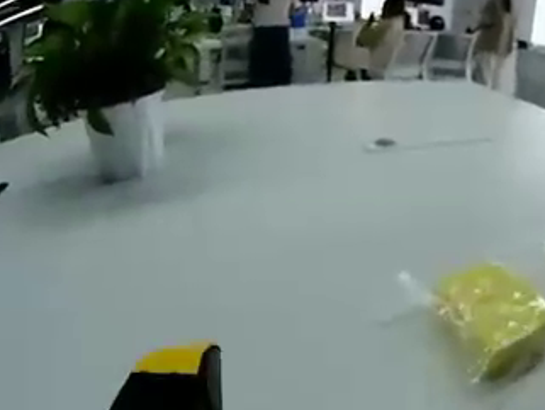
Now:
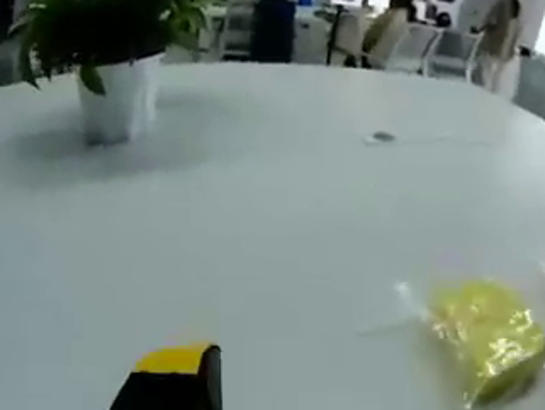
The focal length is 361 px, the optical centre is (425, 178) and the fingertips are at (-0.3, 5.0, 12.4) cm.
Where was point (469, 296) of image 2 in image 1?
[473, 279]
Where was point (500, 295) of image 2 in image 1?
[503, 275]
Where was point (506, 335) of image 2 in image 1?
[511, 313]
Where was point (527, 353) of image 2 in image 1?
[533, 327]
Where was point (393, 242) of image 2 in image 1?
[395, 240]
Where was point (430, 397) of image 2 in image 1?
[437, 380]
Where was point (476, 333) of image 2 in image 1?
[480, 312]
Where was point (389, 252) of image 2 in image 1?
[393, 251]
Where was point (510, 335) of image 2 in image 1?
[515, 313]
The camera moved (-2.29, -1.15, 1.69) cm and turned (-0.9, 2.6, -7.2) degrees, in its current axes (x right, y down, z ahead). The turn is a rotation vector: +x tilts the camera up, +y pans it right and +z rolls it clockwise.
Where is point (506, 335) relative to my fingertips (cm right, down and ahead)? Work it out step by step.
In image 1: (511, 313)
Lens distortion: too large to triangulate
Estimated depth: about 24.8 cm
Right of the camera: about 6.1 cm
Down from the camera: about 11.8 cm
Offset = (right, down, depth) - fingertips = (6.1, 11.8, 24.8) - (-0.3, 5.0, 12.4) = (6.4, 6.8, 12.4) cm
Between the fingers? no
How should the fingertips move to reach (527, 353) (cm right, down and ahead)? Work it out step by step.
In image 1: (533, 327)
Lens distortion: too large to triangulate
Estimated depth: about 23.6 cm
Right of the camera: about 7.5 cm
Down from the camera: about 12.9 cm
Offset = (right, down, depth) - fingertips = (7.5, 12.9, 23.6) - (-0.3, 5.0, 12.4) = (7.8, 7.9, 11.2) cm
Between the fingers? no
